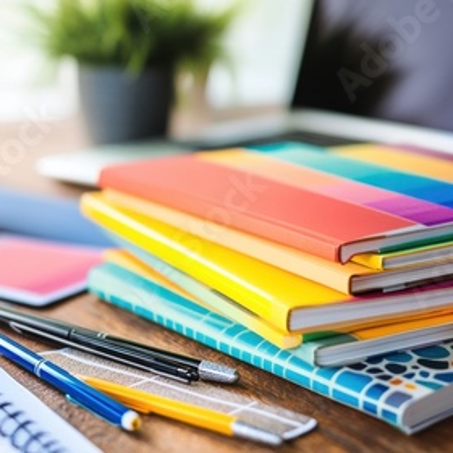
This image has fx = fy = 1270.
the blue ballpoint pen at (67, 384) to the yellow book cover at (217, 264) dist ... 11.3 cm
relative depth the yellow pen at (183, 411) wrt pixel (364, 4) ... -39.5 cm
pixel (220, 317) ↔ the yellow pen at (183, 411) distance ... 10.3 cm
